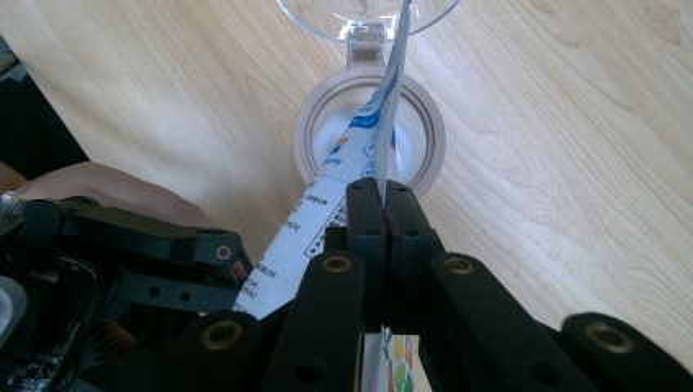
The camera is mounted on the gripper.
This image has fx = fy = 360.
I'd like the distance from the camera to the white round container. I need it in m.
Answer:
0.187 metres.
